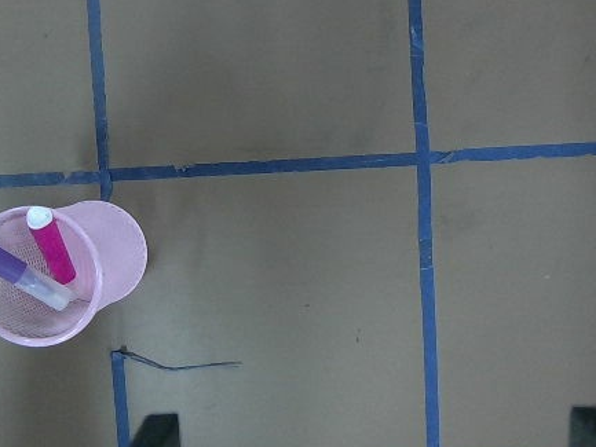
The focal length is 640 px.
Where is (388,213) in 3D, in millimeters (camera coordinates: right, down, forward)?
(70, -7, 488)

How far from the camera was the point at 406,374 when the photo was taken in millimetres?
502

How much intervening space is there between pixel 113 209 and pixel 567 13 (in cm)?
37.0

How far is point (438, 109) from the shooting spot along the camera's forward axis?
1.558 feet

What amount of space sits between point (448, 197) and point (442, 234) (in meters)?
0.03

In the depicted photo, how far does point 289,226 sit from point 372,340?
4.32 inches

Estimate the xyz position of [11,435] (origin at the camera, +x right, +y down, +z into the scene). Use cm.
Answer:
(-23.2, 17.2, 53.8)

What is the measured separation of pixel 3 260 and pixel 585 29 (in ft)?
1.40

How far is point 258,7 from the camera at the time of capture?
0.48m

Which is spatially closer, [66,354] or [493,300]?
[493,300]

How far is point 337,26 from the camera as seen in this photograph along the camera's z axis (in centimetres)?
47.4

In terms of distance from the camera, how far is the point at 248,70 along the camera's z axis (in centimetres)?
48.4

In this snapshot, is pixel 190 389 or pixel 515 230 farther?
pixel 190 389

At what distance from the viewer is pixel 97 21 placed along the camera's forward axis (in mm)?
490

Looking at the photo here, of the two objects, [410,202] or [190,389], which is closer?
[410,202]

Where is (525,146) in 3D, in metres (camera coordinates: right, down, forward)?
(0.170, -0.058, 0.472)

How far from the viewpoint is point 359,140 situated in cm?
48.3

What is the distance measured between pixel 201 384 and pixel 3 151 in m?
0.24

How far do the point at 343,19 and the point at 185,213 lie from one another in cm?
19.2

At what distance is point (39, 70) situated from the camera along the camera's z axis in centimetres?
49.9

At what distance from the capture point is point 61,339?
417 millimetres
